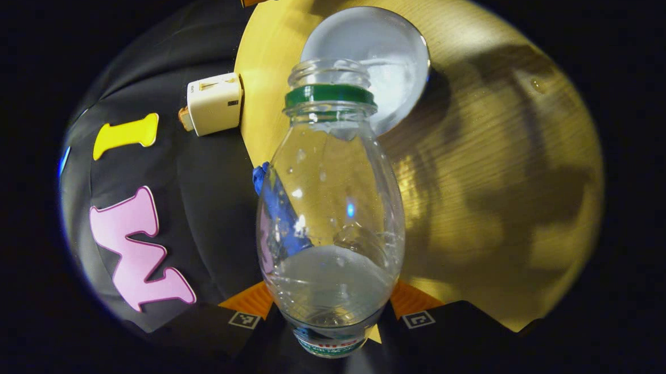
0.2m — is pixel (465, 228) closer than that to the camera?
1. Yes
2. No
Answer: 1
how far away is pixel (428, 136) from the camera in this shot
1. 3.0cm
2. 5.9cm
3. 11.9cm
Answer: 3
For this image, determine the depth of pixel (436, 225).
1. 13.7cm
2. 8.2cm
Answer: 1
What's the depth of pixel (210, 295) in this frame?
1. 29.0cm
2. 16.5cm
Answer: 1
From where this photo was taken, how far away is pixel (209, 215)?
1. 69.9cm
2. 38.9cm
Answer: 2
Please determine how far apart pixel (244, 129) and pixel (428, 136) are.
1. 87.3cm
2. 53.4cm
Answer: 2
